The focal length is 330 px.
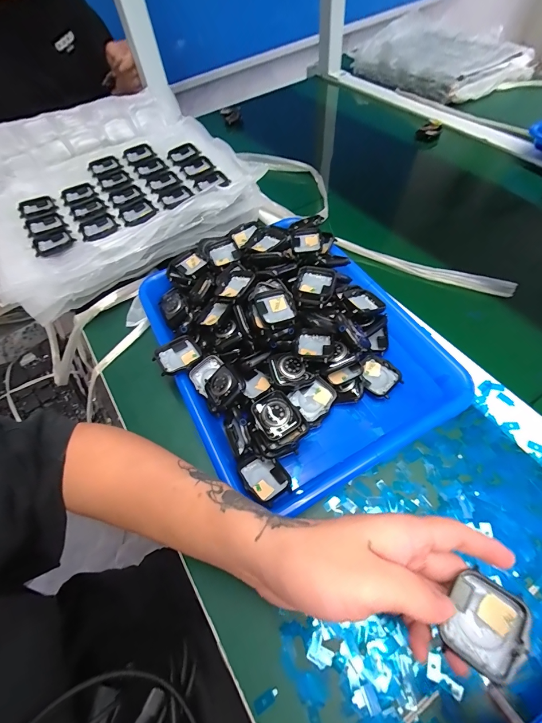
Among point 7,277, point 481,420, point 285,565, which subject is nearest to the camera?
point 285,565

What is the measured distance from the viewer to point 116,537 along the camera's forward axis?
0.844 metres

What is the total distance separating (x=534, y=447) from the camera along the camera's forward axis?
295 millimetres

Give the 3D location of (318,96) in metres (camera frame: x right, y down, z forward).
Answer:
(0.117, -0.655, 0.805)

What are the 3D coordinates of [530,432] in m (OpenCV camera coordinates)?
(0.242, 0.066, 0.303)

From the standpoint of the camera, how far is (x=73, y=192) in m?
0.477

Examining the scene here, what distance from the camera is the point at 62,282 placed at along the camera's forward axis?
0.378m

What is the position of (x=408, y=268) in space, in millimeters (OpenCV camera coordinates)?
(182, -122, 430)

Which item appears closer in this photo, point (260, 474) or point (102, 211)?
point (260, 474)

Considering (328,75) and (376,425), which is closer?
(376,425)

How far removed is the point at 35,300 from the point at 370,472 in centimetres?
41.5

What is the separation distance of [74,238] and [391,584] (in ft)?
1.588

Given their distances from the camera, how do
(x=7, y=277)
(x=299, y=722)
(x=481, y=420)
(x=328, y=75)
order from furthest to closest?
(x=328, y=75) → (x=7, y=277) → (x=481, y=420) → (x=299, y=722)

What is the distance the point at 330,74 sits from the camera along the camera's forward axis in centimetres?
76.5

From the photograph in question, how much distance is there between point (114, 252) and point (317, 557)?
0.391m

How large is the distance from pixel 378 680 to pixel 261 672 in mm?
82

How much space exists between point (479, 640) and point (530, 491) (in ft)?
0.485

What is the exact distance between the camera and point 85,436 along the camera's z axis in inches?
11.18

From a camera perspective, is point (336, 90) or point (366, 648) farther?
point (336, 90)

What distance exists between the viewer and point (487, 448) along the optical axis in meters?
0.299

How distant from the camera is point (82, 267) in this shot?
0.388 metres

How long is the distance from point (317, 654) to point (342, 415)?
7.40 inches

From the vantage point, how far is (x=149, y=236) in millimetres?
407
